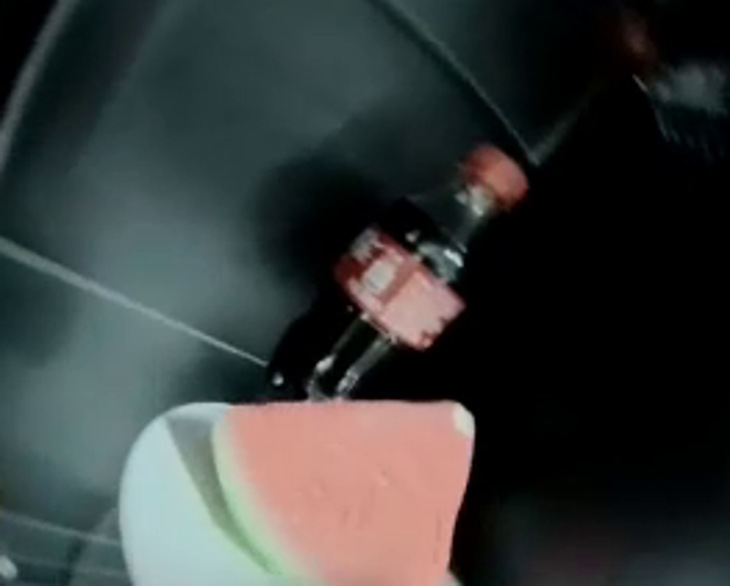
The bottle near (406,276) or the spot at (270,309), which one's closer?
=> the bottle near (406,276)
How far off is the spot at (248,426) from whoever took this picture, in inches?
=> 4.4 inches
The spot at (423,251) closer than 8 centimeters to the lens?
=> no
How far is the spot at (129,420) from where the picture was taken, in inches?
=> 9.5 inches
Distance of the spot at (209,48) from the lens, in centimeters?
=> 21.2 centimeters
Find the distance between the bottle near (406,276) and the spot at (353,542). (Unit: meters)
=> 0.114 meters
